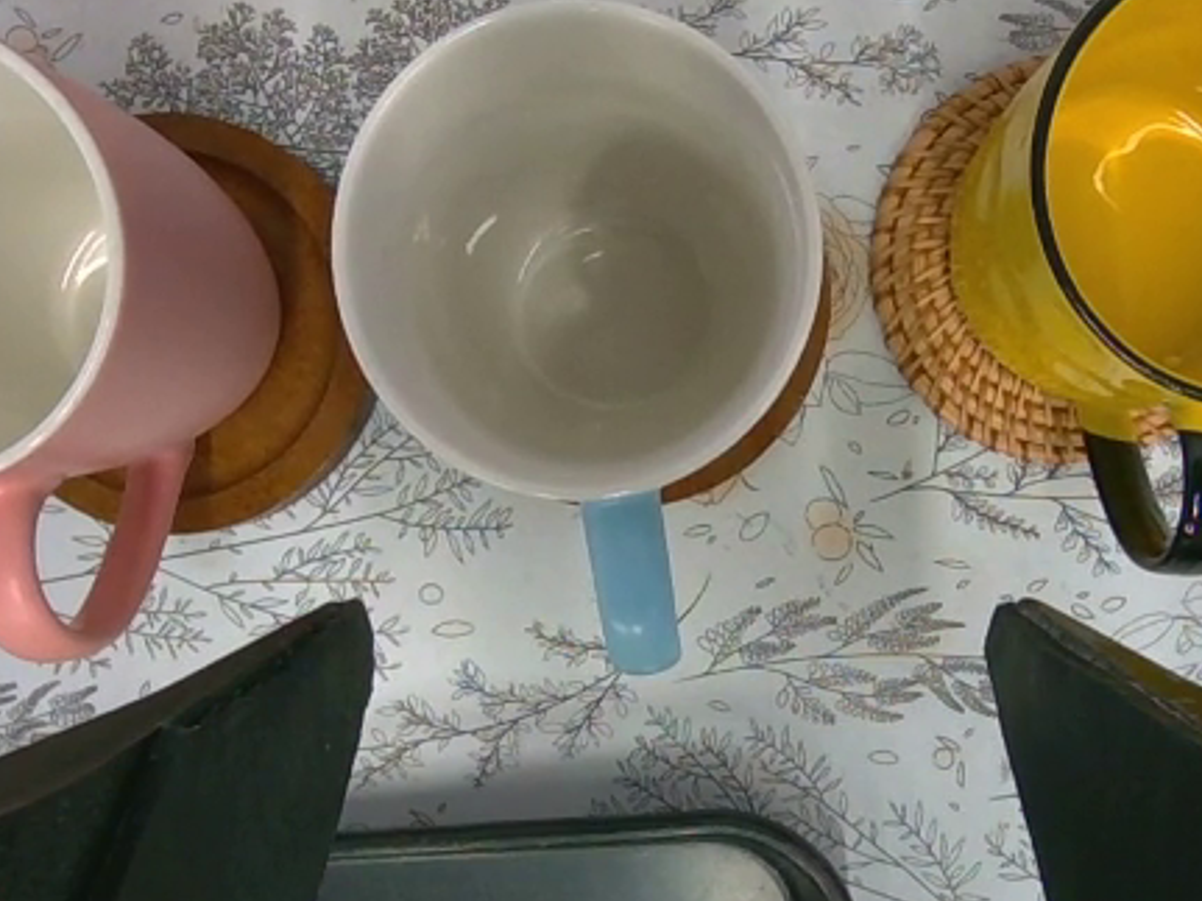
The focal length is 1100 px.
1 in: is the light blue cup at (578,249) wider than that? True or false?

True.

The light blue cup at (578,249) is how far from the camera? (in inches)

About 11.1 in.

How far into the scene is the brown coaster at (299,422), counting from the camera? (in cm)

About 28.4 cm.

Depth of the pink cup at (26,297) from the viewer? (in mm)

About 259 mm.

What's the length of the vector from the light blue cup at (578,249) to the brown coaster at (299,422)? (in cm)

About 8.5 cm.

